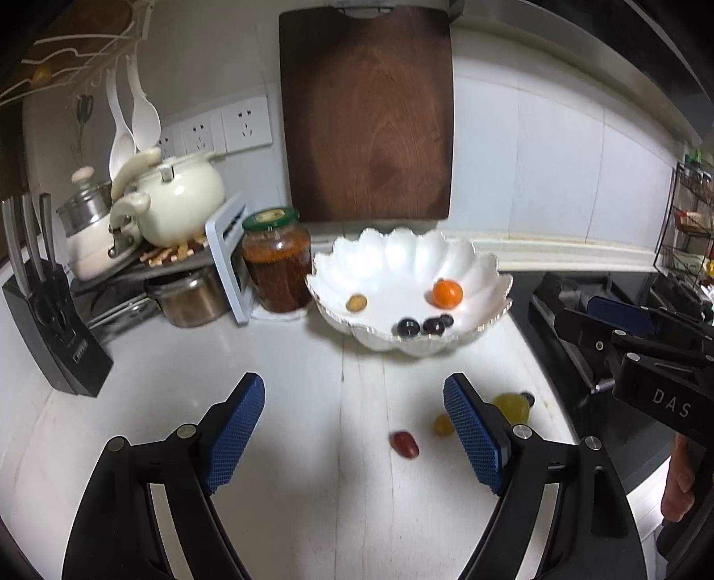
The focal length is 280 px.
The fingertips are 15.1 cm off the counter.
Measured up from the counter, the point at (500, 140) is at 24.3 cm.
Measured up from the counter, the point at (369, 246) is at 5.0 cm.
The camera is 25.7 cm above the counter.
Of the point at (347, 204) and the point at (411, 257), the point at (347, 204) is higher.
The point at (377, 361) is 0.0 cm above the counter.
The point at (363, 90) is 31.6 cm above the counter.
